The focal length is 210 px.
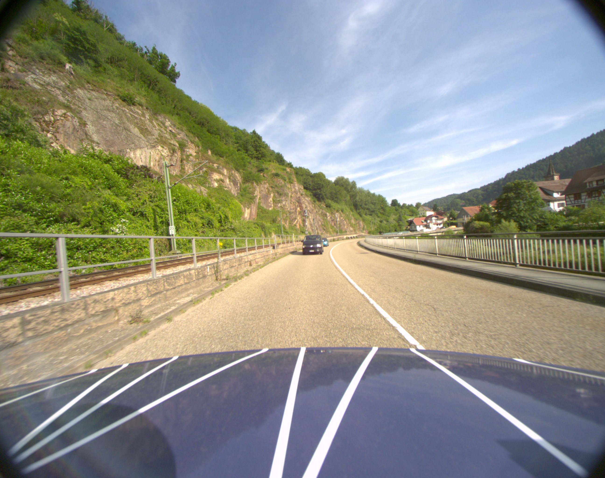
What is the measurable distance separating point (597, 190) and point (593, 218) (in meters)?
24.0

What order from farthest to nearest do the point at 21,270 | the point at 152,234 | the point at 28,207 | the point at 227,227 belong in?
the point at 227,227 > the point at 152,234 > the point at 28,207 > the point at 21,270

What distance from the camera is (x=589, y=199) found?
163 ft

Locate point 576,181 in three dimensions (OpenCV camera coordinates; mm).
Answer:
(68451, -15051, 53392)

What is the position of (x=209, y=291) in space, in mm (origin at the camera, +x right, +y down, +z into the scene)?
(-3074, 1630, 6959)

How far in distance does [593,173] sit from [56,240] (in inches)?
3593

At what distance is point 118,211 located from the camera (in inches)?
620

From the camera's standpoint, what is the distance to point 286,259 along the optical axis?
17.5 metres

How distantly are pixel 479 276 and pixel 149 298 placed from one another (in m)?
9.62

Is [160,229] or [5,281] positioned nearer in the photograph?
[5,281]

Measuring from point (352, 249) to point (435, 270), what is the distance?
16.2 m

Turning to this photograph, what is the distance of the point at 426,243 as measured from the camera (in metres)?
13.2

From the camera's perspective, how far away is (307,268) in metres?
11.7

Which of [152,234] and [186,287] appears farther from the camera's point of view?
[152,234]

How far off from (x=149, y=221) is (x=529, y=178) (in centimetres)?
6716

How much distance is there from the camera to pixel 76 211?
43.1 feet

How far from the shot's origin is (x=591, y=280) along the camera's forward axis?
556 cm

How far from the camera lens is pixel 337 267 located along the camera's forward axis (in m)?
11.6

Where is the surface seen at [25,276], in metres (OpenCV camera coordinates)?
(-10.44, 1.32, 7.97)

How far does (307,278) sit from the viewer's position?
8992mm

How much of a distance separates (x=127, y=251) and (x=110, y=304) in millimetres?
11013

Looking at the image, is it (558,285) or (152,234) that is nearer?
(558,285)

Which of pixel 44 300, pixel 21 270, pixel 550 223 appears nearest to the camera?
pixel 44 300
